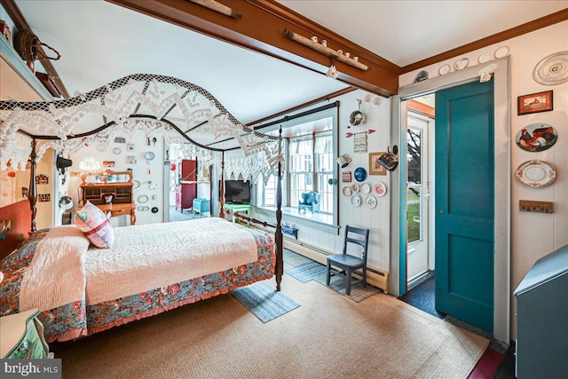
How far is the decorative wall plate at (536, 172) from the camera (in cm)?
175.2
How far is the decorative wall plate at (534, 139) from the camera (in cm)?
174.4
